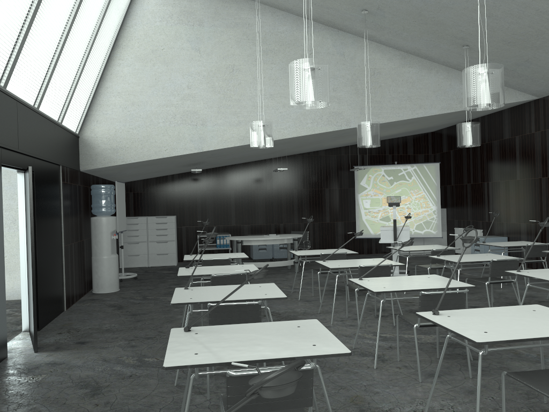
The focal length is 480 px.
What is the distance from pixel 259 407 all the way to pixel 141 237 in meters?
9.42

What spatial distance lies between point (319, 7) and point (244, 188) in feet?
17.4

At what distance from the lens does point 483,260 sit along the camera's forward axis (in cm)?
567

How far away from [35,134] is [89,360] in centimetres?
269

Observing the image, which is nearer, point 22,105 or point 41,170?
point 22,105

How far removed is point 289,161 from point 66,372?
8824 mm

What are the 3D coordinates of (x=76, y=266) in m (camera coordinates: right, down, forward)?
(-2.97, 0.91, 7.15)

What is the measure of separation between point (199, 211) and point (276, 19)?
529 cm

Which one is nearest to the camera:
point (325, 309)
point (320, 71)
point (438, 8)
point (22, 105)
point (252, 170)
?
point (320, 71)

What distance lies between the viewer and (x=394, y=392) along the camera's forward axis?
348 centimetres

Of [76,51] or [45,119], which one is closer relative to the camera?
[45,119]

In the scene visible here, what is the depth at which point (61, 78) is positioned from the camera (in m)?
6.07

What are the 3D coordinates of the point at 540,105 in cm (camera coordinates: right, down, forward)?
(499, -189, 892)

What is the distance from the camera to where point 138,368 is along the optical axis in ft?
13.5

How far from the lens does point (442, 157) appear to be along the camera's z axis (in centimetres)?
1245

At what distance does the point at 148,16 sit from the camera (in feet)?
25.6

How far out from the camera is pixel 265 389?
3.31 feet

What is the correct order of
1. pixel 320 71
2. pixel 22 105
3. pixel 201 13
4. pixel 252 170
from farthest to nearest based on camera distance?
pixel 252 170, pixel 201 13, pixel 22 105, pixel 320 71

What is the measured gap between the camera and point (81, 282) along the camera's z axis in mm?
7432

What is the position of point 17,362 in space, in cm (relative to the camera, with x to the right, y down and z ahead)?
(-235, 143, 435)

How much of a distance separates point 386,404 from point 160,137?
5.76 m

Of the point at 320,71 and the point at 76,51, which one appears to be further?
the point at 76,51

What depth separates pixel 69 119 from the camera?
695 centimetres
